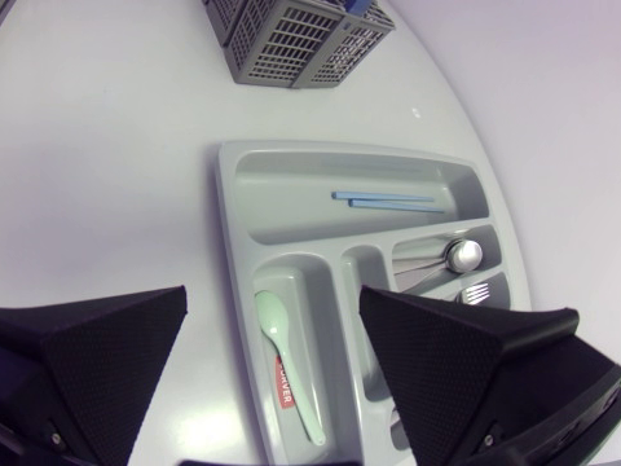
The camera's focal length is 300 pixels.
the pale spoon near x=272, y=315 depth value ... 0.207 m
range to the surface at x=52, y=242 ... 0.145 m
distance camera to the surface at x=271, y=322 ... 0.204 m
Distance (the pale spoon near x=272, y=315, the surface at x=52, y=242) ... 0.169 m
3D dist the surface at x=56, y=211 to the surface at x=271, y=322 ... 0.179 m
